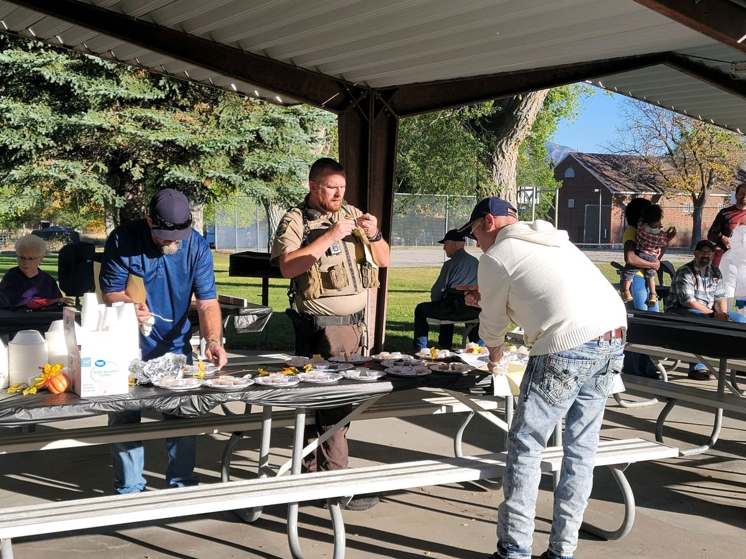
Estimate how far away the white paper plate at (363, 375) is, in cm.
373.2
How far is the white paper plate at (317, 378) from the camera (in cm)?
361.7
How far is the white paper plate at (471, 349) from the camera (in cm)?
439.6
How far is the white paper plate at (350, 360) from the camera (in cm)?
408.2
